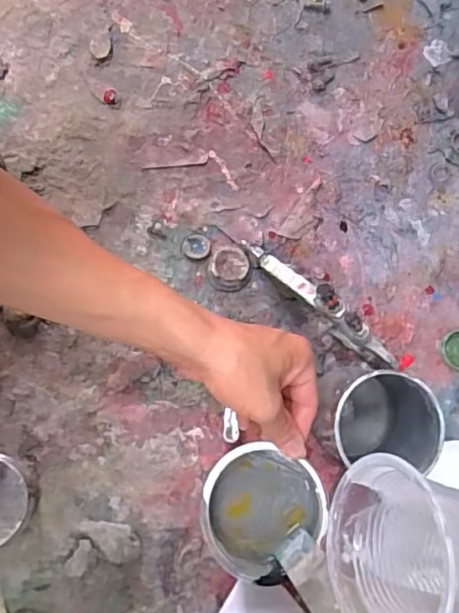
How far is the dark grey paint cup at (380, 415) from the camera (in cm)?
44.8
